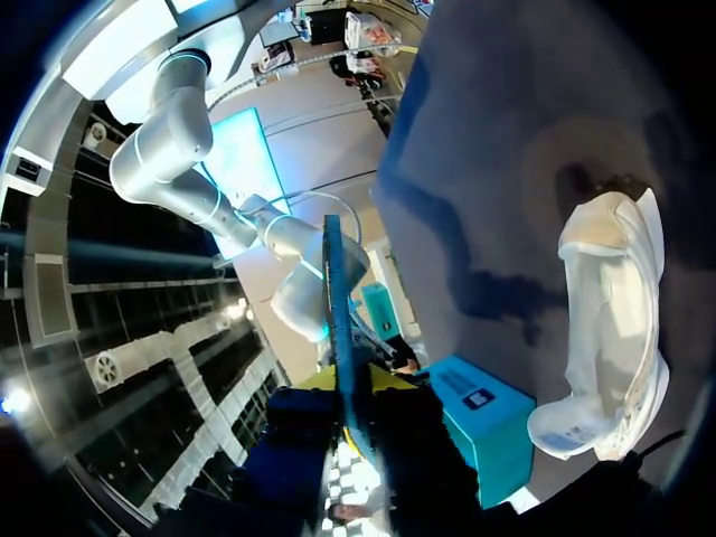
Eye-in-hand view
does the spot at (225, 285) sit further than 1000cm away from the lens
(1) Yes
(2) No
(2)

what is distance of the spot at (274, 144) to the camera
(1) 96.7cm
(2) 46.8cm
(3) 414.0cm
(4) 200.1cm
(4)

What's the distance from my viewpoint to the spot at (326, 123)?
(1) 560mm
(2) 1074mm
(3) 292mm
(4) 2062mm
(4)

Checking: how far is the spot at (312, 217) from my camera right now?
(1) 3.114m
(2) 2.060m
(2)

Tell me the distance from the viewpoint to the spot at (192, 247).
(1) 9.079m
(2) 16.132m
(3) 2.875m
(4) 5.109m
(4)

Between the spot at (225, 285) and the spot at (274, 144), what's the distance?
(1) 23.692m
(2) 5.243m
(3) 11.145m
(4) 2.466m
(2)

